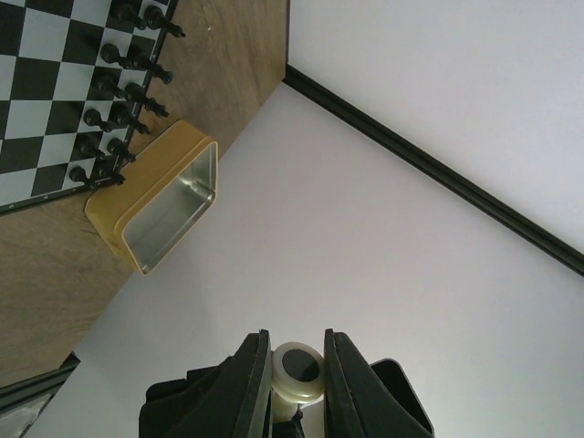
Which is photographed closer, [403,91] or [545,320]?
[403,91]

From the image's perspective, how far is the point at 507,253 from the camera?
75.8 centimetres

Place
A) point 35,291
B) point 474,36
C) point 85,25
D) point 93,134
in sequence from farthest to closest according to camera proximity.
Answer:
point 474,36 > point 35,291 > point 93,134 > point 85,25

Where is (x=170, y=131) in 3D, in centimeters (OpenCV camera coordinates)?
(-16.6, -12.0, 47.2)

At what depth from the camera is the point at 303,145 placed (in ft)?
2.589

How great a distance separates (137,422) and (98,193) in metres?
0.491

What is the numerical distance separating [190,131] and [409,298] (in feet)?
1.748

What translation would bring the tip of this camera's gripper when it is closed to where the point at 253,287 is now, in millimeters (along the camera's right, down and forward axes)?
(-87, 99, 633)

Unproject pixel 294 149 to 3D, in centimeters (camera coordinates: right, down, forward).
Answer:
(-0.3, -16.0, 78.7)

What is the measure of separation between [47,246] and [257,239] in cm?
39.9

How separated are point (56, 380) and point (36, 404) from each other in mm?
46

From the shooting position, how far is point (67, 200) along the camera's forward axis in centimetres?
38.5

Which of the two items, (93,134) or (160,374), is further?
(160,374)

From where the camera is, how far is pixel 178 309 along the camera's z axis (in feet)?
2.337

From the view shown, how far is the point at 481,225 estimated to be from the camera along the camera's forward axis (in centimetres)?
76.8

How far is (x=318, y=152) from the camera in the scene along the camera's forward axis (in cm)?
78.7

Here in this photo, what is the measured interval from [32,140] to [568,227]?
0.863m

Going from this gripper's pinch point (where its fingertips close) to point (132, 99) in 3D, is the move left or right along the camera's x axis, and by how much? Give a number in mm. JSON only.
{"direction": "left", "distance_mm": 159}

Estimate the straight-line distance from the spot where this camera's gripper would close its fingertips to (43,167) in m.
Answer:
0.317

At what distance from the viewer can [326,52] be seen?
0.685 metres

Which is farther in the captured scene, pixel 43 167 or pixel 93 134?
pixel 93 134

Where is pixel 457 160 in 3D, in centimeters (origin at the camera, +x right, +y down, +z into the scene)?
(33.2, -12.7, 72.9)

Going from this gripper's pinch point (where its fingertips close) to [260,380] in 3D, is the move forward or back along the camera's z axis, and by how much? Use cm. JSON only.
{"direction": "back", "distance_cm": 3.0}

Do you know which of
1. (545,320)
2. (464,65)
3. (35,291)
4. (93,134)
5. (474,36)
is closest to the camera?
(93,134)

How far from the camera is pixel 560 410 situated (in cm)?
70.0

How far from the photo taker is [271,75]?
2.269 feet

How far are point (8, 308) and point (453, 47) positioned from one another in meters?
0.665
